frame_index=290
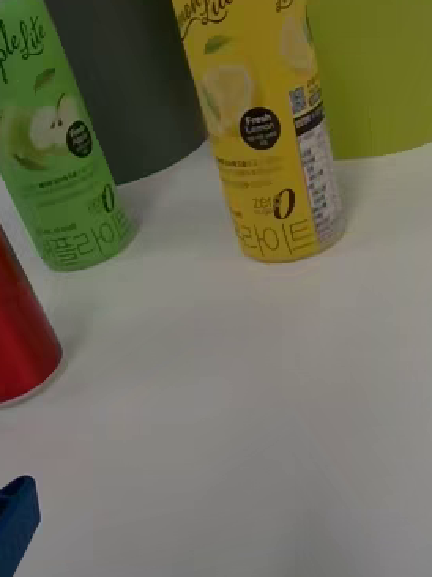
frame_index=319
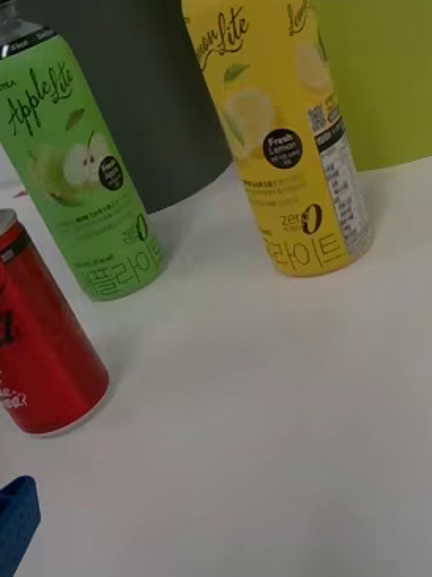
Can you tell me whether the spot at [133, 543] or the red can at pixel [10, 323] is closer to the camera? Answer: spot at [133, 543]
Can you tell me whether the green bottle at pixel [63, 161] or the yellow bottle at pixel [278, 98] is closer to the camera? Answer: yellow bottle
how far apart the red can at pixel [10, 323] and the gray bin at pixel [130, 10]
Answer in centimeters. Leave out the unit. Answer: 30
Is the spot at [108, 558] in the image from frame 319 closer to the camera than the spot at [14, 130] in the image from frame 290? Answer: yes
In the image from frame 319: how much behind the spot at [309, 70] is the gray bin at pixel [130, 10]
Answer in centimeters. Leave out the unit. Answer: 17
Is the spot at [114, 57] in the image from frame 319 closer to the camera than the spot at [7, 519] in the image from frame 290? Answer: no
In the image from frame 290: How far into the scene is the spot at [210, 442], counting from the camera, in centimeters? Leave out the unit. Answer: 25
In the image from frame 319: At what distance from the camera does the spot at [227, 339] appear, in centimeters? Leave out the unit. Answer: 34
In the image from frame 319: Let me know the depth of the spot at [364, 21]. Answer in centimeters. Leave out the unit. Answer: 40
